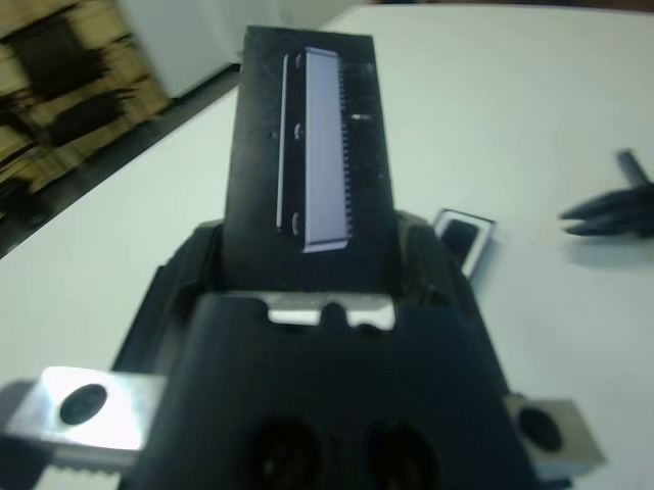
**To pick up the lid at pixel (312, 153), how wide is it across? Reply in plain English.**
Side to side, the width of the lid at pixel (312, 153) is about 54 mm.

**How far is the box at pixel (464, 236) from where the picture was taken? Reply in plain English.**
The camera sees the box at pixel (464, 236) at a depth of 268 mm.

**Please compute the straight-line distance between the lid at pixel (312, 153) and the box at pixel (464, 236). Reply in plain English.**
Between the lid at pixel (312, 153) and the box at pixel (464, 236), the distance is 215 mm.

